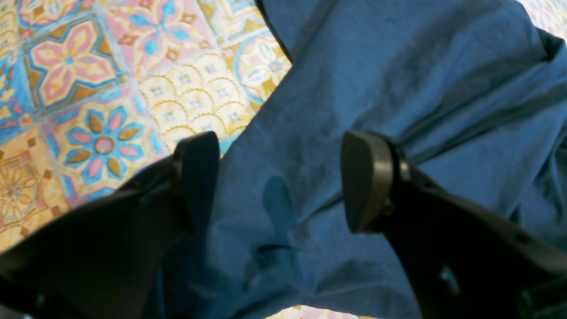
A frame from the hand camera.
Find the depth of the point at column 459, row 189. Answer in cm.
Answer:
~23.7 cm.
What's the depth of the point at column 362, row 97 in this frame, in cm?
Answer:
~23.7 cm.
Work out how far the point at column 207, row 112 is from the point at column 479, row 184. Answer in cm.
Answer:
~28.3 cm.
Give the 3D distance separating the point at column 141, row 114 and the point at column 229, row 110. Answer in cm.
Answer:
~8.3 cm.
How much distance separates the camera from the point at column 130, row 152, in cm?
Answer:
~22.6 cm.
I want to know how far the point at column 141, row 114 is from the camera. Answer in cm.
Answer:
~23.4 cm.
Where along the depth axis is the point at column 229, row 110, counting from the camera, in cm?
Answer:
~24.7 cm.
Find the depth of the point at column 207, row 112. Answer in cm.
Answer:
~24.3 cm.
